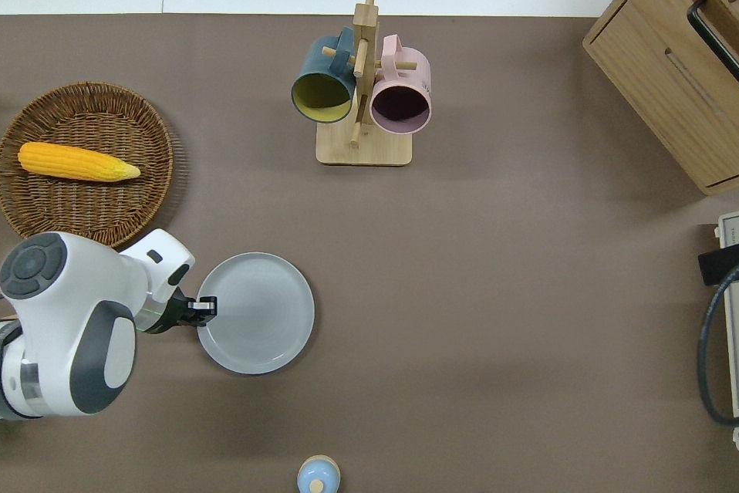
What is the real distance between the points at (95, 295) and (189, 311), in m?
0.20
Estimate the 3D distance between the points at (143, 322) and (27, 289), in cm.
16.0
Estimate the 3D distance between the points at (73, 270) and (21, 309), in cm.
5.4
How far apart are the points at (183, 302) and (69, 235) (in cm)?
20.8
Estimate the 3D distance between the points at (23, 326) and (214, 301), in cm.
27.2
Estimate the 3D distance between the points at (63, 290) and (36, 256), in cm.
4.2
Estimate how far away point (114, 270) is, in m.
0.56
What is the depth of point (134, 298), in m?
0.60
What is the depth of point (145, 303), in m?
0.61
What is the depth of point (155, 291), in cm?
62.7
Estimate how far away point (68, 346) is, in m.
0.50
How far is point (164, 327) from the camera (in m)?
0.69
